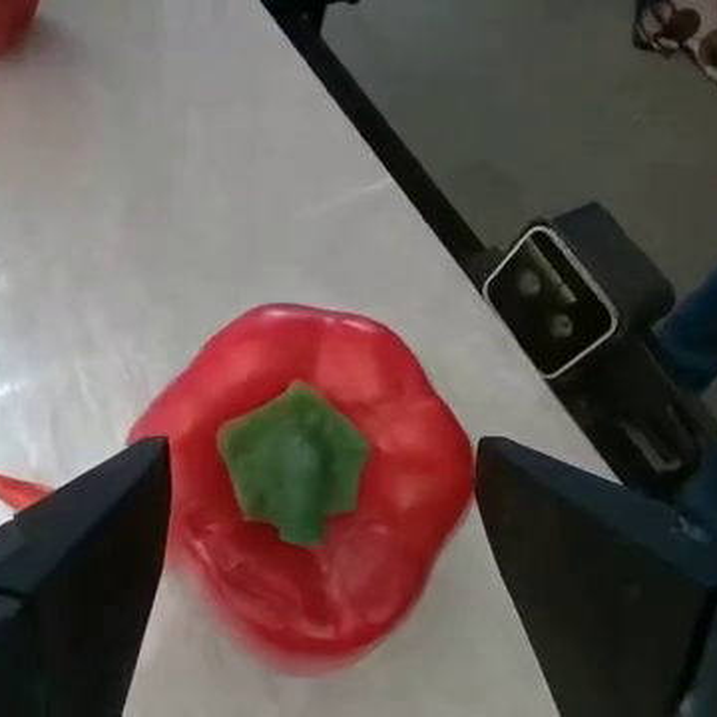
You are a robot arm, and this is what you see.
wrist cam: the red pepper at (305, 377) above or below the jaws' center line, how far
I need it in mm. Answer: 7 millimeters up
Tell me the along-axis distance from the gripper's tips to the red pepper at (305, 377). I need it in mm. Answer: 30 millimeters
Work out how far left or right the red pepper at (305, 377) is from the claw. I need it in mm. Answer: 2 millimeters left
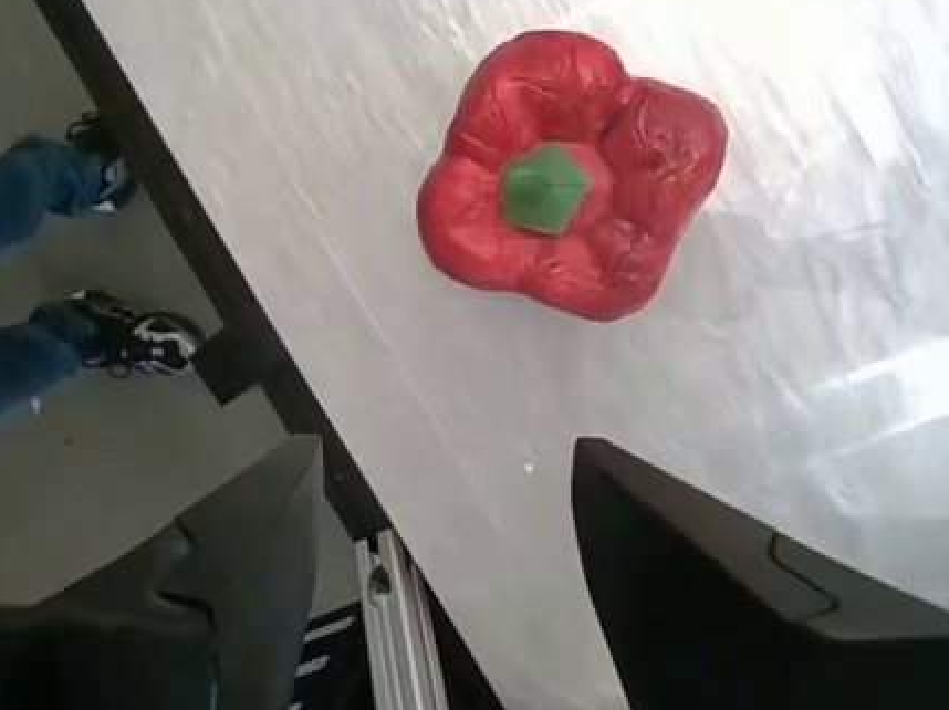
wrist cam: the lumpy red pepper at (571, 178) above or below the jaws' center line, how far
I need it in mm. Answer: 32 millimeters up
Tell me the along-axis distance from the gripper's tips to the lumpy red pepper at (571, 178). I need it in mm. Answer: 72 millimeters
Work out how far left or right the lumpy red pepper at (571, 178) is from the claw. I need it in mm. Answer: 32 millimeters right
